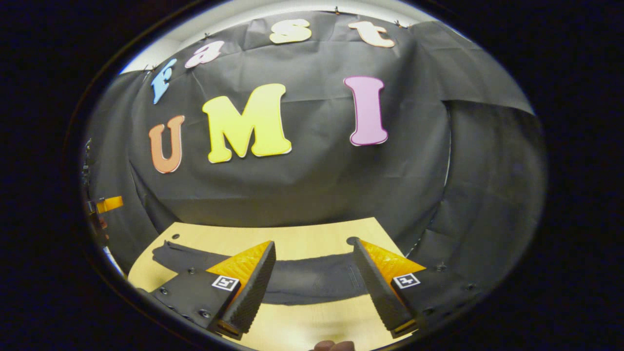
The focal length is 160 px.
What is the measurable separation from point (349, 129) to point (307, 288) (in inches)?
23.52

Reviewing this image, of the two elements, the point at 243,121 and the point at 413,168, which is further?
the point at 413,168

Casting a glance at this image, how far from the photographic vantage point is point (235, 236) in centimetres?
58.2

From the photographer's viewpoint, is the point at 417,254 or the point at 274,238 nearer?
the point at 274,238

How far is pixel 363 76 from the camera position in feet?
1.55

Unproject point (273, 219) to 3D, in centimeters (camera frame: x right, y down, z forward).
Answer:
(-17.0, 19.6, 63.9)

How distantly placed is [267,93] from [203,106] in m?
0.31

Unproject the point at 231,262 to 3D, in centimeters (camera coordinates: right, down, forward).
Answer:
(-6.4, 7.4, 9.5)

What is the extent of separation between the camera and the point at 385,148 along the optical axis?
0.56 m

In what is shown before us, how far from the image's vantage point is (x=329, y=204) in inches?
24.74

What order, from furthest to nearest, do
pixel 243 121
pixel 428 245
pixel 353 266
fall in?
pixel 428 245 > pixel 243 121 > pixel 353 266

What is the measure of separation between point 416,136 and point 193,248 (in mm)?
1105

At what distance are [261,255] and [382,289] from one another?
0.10 meters

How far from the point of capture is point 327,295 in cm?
29.2

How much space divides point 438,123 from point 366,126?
405 millimetres

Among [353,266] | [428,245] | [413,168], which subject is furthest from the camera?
[428,245]

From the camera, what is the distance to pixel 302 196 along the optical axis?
0.60m

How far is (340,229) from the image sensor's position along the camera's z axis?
59.7 centimetres

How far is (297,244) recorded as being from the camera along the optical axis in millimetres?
529

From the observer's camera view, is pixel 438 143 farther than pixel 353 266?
Yes

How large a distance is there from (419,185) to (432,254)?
1.774 ft

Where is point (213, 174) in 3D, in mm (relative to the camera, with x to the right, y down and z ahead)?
(-414, -24, 552)

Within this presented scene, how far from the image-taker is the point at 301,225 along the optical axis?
0.66m
